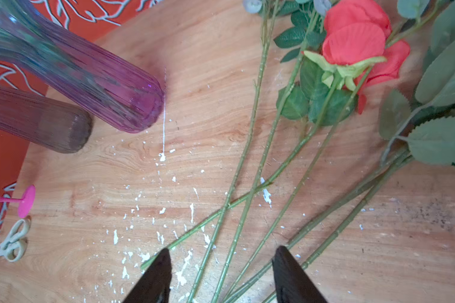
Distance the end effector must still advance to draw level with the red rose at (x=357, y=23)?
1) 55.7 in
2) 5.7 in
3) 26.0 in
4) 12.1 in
2
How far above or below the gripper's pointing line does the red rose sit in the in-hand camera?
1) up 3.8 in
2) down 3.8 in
1
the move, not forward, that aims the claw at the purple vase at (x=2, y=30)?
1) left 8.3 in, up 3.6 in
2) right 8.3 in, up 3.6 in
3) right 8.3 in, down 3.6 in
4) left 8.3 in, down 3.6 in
1
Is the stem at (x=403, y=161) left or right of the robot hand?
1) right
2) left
1
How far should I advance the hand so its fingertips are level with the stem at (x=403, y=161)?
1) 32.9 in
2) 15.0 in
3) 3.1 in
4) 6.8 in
3
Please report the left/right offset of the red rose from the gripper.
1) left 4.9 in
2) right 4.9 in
2
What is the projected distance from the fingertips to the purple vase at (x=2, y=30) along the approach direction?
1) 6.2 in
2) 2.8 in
1
